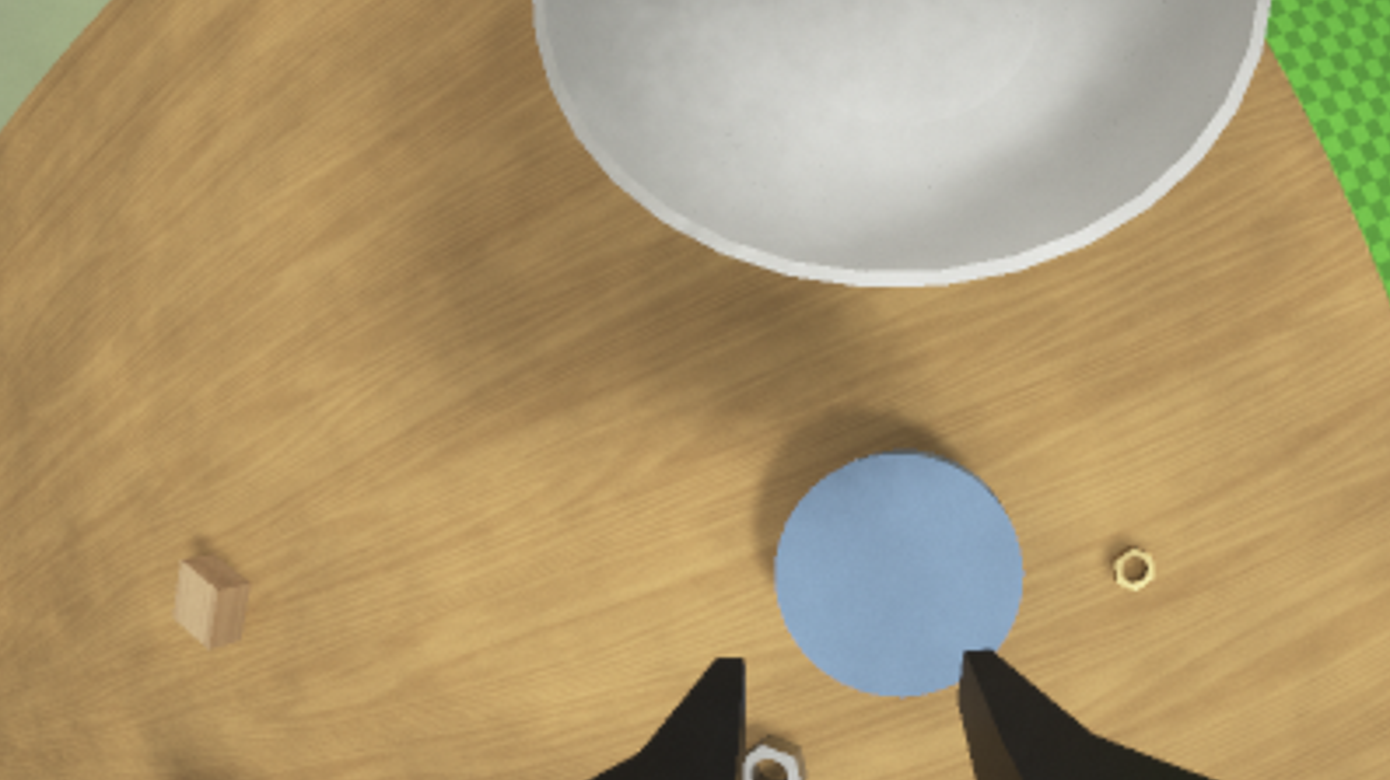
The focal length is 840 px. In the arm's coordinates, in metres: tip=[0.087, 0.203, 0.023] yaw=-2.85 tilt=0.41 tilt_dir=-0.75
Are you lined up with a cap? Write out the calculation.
Cap: at (898, 571)
Going straight down, the gripper lands at: (899, 569)
Offset right in the picture ≈ 0.000 m
Offset up in the picture ≈ -0.001 m
Picture right, in the arm's axes = (cos(yaw), sin(yaw)) = (cos(-2.85), sin(-2.85)) = (-0.958, -0.287)
Picture up, in the arm's axes = (-sin(yaw), cos(yaw)) = (0.287, -0.958)
Move = offset right × picture right + offset up × picture up = 0.000 × (-0.958, -0.287) + (-0.001) × (0.287, -0.958) = (0.000, 0.001) m
Target = tip + move = (0.087, 0.203) + (0.000, 0.001) = (0.087, 0.204) m
Distance to move = √(0.000² + 0.001²) = 0.001 m
Lined up (within 0.02 m)? 0.001 < 0.02, so yes
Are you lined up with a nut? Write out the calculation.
Nut: at (1143, 578)
Going straight down, the gripper lands at: (899, 569)
Offset right in the picture ≈ 0.061 m
Offset up in the picture ≈ -0.007 m
Picture right, in the arm's axes = (cos(yaw), sin(yaw)) = (cos(-2.85), sin(-2.85)) = (-0.958, -0.287)
Picture up, in the arm's axes = (-sin(yaw), cos(yaw)) = (0.287, -0.958)
Move = offset right × picture right + offset up × picture up = 0.061 × (-0.958, -0.287) + (-0.007) × (0.287, -0.958) = (-0.060, -0.011) m
Target = tip + move = (0.087, 0.203) + (-0.060, -0.011) = (0.027, 0.192) m
Distance to move = √((-0.060)² + (-0.011)²) = 0.061 m
Lined up (within 0.02 m)? 0.061 ≥ 0.02, so no
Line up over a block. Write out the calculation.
Block: at (211, 599)
Going straight down, the gripper lands at: (899, 569)
Offset right in the picture ≈ -0.233 m
Offset up in the picture ≈ -0.028 m
Picture right, in the arm's axes = (cos(yaw), sin(yaw)) = (cos(-2.85), sin(-2.85)) = (-0.958, -0.287)
Picture up, in the arm's axes = (-sin(yaw), cos(yaw)) = (0.287, -0.958)
Move = offset right × picture right + offset up × picture up = -0.233 × (-0.958, -0.287) + (-0.028) × (0.287, -0.958) = (0.215, 0.094) m
Target = tip + move = (0.087, 0.203) + (0.215, 0.094) = (0.302, 0.297) m
Distance to move = √(0.215² + 0.094²) = 0.235 m
Lined up to begin with (within 0.02 m)? 0.235 ≥ 0.02, so no
